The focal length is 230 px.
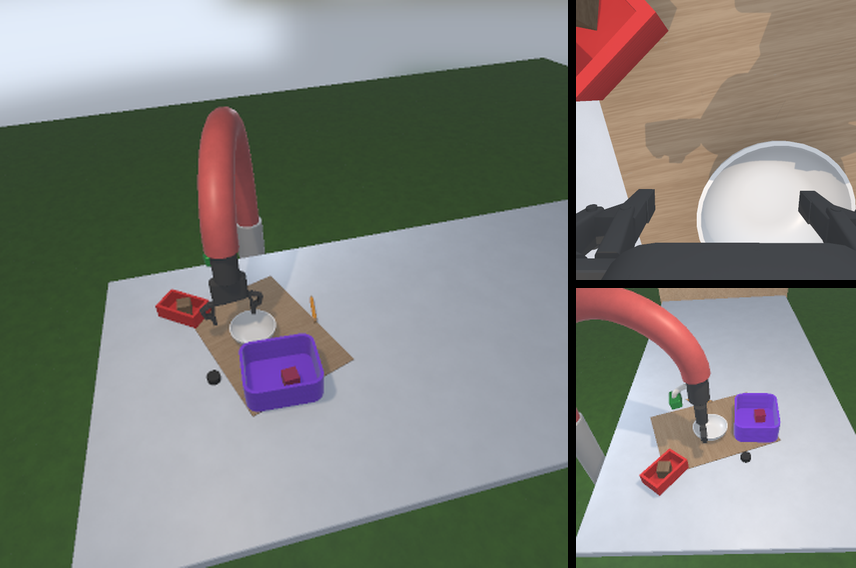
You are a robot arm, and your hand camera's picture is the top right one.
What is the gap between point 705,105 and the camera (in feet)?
0.574

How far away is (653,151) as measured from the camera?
182mm

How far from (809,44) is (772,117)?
0.196ft

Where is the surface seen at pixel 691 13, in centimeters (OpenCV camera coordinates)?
(-1.8, -9.0, 16.2)

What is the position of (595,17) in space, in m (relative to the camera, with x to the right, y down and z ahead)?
(-0.082, -0.082, 0.155)

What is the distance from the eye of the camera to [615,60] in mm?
137

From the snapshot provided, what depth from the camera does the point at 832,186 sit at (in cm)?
16.9

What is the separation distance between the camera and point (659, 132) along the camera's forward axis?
0.179 metres

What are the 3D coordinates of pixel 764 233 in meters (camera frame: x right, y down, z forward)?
(0.041, 0.079, 0.193)

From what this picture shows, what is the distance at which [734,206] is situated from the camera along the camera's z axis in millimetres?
187

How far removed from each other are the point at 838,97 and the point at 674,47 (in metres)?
0.130

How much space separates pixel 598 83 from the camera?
143mm

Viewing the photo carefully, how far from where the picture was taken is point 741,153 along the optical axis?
14.9 centimetres

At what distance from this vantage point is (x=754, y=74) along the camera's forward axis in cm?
17.1
